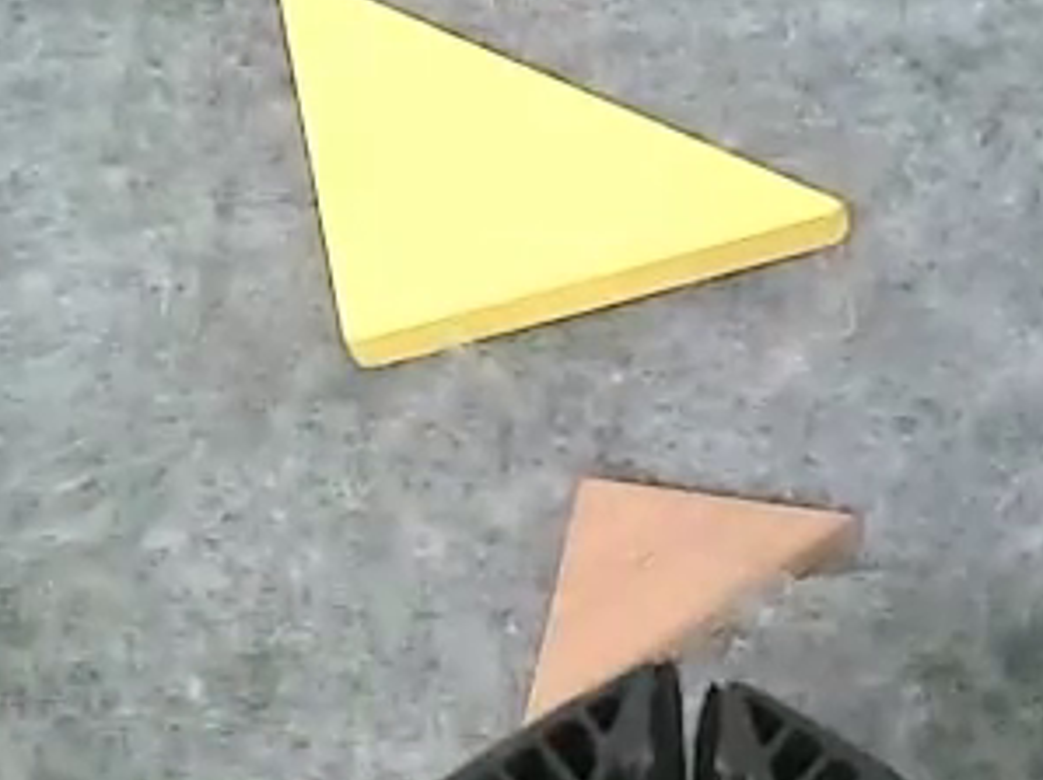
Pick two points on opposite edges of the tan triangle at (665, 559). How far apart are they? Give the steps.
True size ≈ 2.2 cm
Edge pixels: (632, 482), (701, 639)
Apparent size = √((701 - 632)² + (639 - 482)²) = 171 px
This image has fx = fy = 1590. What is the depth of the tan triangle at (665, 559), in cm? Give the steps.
Depth = focal length × true size / apparent size = 1590 × 2.2 / 171 = 20.5 cm
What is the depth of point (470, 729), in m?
0.193
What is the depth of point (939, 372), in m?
0.212
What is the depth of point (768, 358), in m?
0.215
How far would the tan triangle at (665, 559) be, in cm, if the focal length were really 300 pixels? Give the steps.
Depth = focal length × true size / apparent size = 300 × 2.2 / 171 = 3.9 cm
